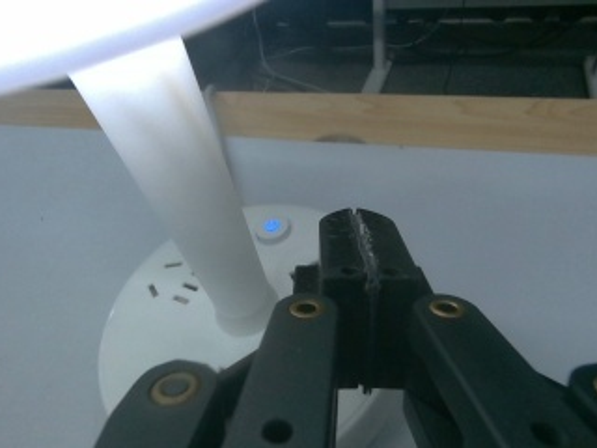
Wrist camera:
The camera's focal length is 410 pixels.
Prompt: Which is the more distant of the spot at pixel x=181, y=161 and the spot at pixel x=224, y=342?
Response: The spot at pixel x=224, y=342

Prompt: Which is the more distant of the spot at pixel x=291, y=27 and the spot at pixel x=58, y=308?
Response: The spot at pixel x=291, y=27

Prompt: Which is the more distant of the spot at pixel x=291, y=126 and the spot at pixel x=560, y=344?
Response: The spot at pixel x=291, y=126

